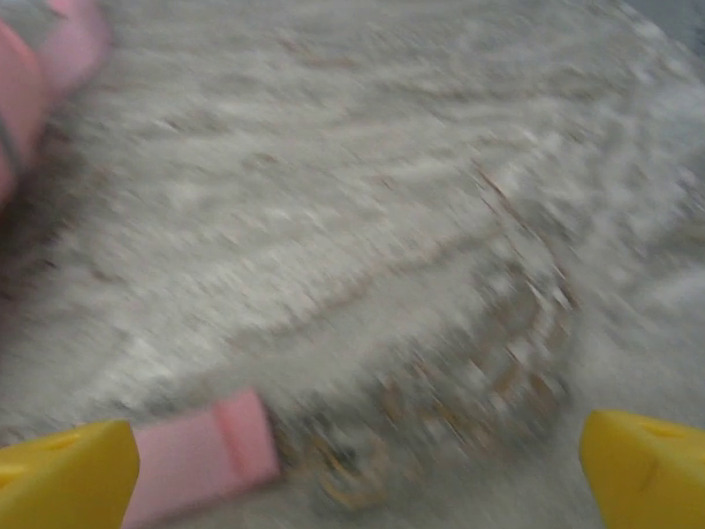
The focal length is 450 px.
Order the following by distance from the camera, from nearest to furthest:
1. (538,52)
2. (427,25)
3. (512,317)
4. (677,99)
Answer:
(512,317), (677,99), (538,52), (427,25)

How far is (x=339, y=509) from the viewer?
0.12 m

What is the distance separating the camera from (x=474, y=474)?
0.12 meters

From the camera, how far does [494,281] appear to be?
155 mm

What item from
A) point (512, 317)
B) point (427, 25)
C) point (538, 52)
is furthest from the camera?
point (427, 25)

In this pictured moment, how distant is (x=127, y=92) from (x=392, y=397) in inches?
9.21

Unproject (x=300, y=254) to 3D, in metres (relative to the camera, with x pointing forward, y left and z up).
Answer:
(0.170, 0.020, 0.004)

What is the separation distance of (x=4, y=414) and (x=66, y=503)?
0.09 metres

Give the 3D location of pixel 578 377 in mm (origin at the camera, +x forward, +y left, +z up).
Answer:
(132, -67, -33)

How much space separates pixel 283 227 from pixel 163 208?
5.7cm

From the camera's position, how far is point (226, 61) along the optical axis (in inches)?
10.67

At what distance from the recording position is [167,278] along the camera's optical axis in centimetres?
16.8

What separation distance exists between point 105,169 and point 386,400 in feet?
0.57

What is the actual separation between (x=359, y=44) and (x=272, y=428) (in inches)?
9.08

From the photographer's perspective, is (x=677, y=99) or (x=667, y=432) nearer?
(x=667, y=432)

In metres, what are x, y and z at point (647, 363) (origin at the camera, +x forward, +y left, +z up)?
(0.132, -0.088, -0.030)

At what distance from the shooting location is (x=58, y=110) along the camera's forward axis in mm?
252

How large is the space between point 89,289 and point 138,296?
0.070 feet

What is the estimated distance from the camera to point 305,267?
16.6cm

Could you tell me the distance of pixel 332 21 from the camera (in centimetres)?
29.4

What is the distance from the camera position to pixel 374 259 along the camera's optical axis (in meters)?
0.17

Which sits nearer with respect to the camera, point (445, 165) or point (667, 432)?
point (667, 432)

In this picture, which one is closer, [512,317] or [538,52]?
[512,317]
